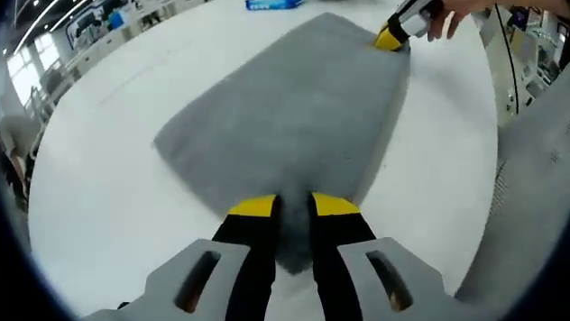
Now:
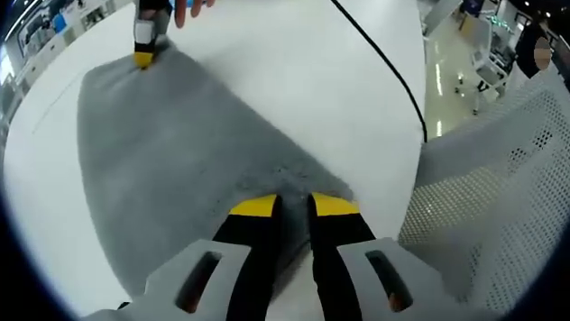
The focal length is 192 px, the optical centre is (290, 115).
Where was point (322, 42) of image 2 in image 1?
[416, 49]
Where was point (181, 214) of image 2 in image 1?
[356, 161]
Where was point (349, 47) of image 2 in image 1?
[436, 54]
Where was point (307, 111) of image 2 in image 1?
[425, 95]
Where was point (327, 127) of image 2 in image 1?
[440, 107]
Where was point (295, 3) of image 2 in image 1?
[380, 14]
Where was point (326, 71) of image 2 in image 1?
[428, 70]
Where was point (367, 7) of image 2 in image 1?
hidden
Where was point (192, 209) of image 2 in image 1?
[366, 157]
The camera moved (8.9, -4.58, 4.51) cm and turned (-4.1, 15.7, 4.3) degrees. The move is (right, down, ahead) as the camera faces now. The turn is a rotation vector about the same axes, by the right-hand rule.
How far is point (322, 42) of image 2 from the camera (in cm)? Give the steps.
In image 1: (416, 49)
Lens distortion: too large to triangulate
Depth by eye: about 27.6 cm
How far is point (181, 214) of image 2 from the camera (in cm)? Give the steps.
In image 1: (356, 161)
Lens distortion: too large to triangulate
Depth by eye: about 10.5 cm
